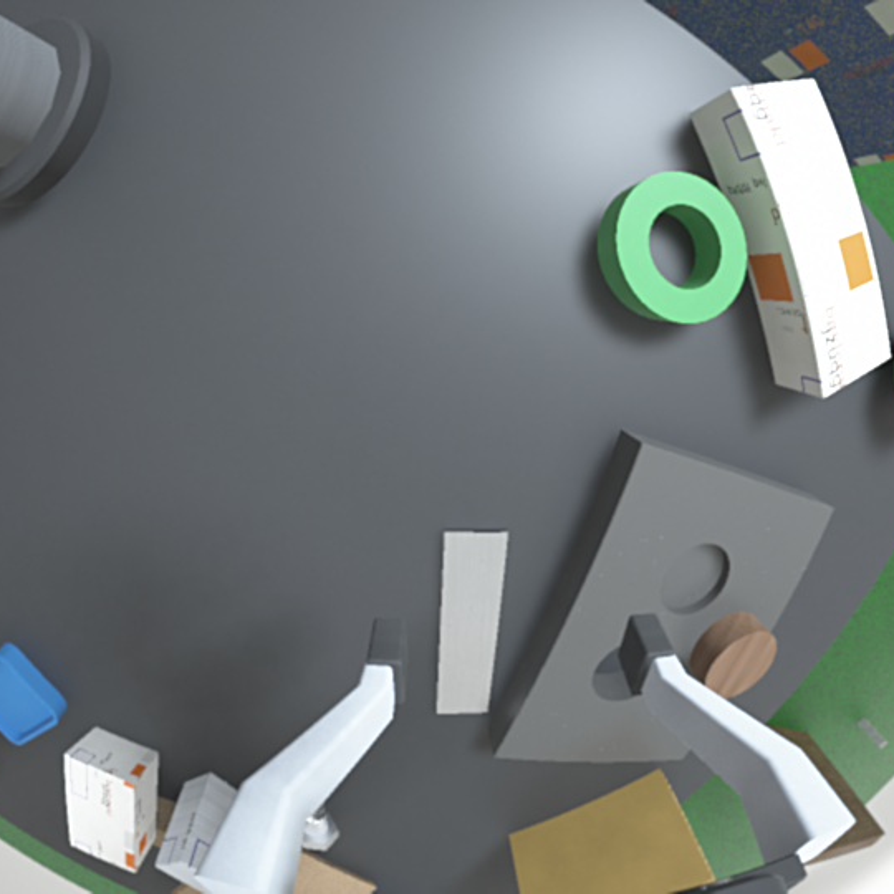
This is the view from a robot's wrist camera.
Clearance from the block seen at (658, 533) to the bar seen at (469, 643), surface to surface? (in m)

0.007

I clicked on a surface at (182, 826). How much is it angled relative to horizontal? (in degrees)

89

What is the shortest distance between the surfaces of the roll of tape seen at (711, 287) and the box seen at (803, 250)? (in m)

0.010

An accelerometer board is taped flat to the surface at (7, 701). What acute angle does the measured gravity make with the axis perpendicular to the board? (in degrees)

0

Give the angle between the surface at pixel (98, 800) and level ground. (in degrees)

24

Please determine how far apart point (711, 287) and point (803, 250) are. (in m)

0.042

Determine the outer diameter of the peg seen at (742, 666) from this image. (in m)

0.042

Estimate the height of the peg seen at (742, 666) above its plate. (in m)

0.017

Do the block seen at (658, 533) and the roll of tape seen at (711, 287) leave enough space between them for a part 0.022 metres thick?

yes

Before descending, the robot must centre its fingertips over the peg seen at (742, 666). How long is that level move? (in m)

0.144

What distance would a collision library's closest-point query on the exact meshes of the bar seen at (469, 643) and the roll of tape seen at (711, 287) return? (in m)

0.101

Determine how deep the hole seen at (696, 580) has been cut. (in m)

0.006

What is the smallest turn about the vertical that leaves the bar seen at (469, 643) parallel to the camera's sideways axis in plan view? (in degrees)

88

